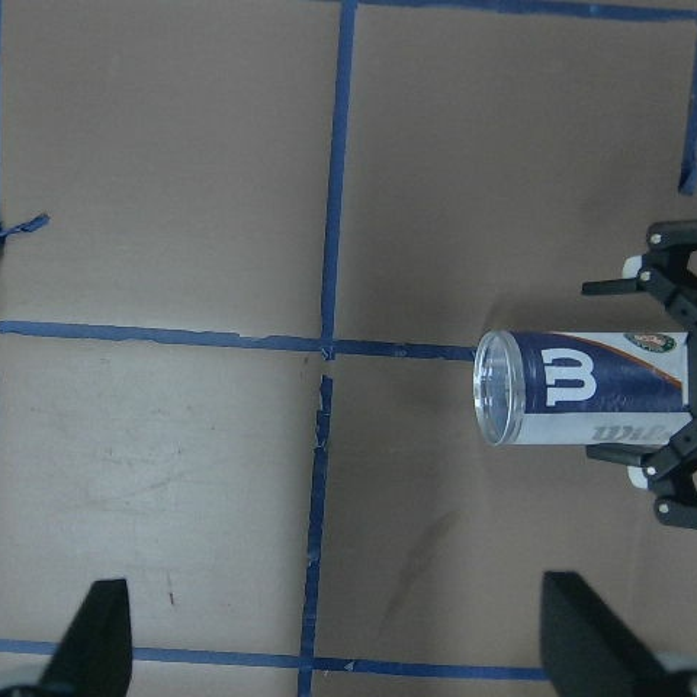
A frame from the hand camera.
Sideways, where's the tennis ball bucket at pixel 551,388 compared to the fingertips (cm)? From here, 14.8cm to the right.
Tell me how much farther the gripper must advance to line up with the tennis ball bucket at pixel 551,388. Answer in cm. 24.4cm or so.
